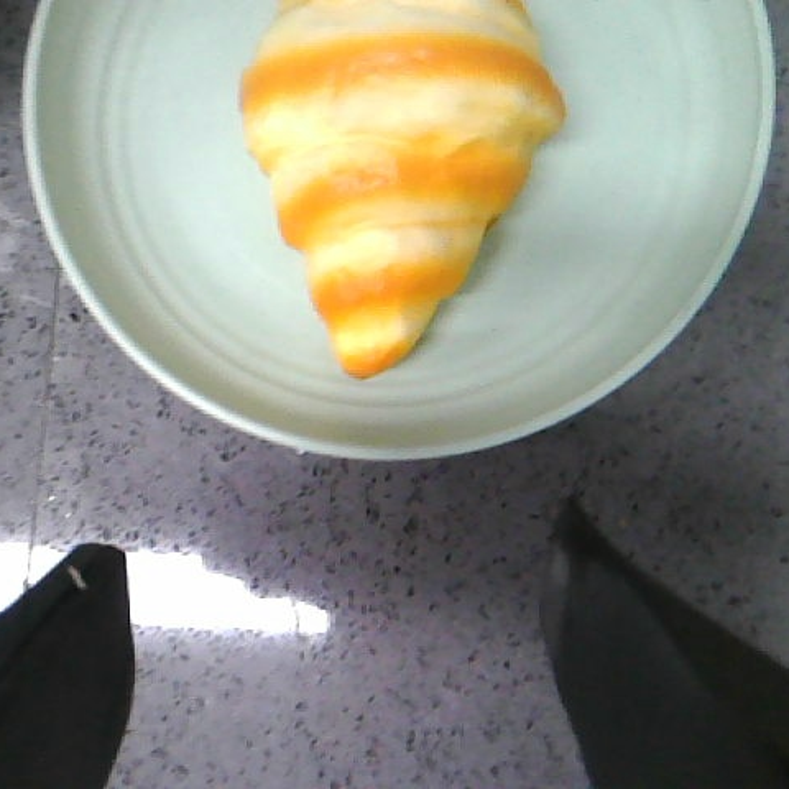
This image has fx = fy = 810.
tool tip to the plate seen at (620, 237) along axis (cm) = 12.8
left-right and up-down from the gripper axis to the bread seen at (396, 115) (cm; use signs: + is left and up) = (-1.5, 6.1)
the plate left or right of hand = right
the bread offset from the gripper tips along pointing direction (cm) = 10.3
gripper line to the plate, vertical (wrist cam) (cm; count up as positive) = 2.7
